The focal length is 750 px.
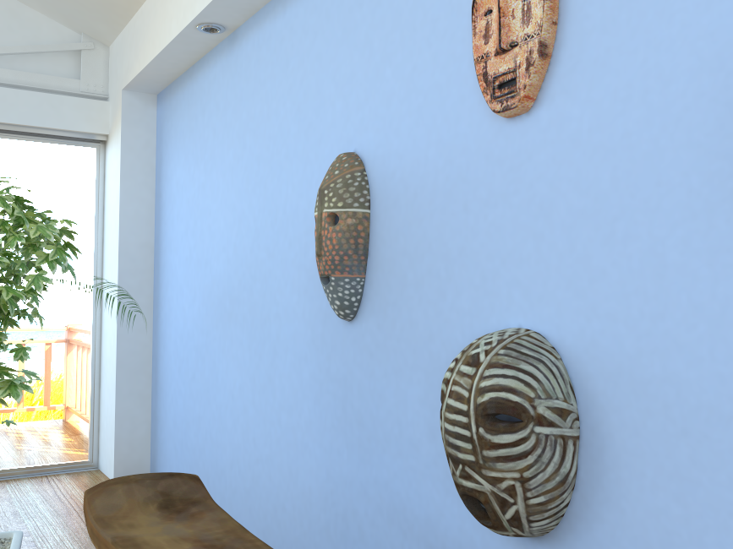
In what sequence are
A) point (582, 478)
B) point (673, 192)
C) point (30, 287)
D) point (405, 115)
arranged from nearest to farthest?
point (673, 192) < point (582, 478) < point (405, 115) < point (30, 287)

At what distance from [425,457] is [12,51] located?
3.60 meters

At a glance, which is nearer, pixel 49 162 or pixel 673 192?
pixel 673 192

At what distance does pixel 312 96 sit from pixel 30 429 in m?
2.88

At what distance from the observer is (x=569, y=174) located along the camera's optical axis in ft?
5.23

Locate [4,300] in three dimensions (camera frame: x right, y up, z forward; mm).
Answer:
(-1124, -80, 2337)

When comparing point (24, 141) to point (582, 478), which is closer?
point (582, 478)

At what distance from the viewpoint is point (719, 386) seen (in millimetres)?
1293

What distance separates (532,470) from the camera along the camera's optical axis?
1541 millimetres

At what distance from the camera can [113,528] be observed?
6.14ft

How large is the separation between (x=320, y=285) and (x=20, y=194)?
2623 millimetres

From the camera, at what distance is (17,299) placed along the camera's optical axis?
243 cm

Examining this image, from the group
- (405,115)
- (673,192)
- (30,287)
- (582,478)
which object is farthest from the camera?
(30,287)

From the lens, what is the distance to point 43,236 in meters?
2.51

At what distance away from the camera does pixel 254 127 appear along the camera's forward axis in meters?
3.09

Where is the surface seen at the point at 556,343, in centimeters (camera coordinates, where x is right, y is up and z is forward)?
(41, -15, 162)

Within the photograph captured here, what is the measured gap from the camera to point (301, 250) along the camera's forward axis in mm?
2689

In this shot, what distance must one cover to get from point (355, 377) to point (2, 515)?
7.20ft

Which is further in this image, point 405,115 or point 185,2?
point 185,2

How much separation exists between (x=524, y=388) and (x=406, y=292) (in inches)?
24.9

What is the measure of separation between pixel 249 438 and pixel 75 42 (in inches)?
112

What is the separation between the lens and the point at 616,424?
1.48 meters

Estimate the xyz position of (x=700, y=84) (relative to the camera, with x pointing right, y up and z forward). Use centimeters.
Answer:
(60, 34, 133)
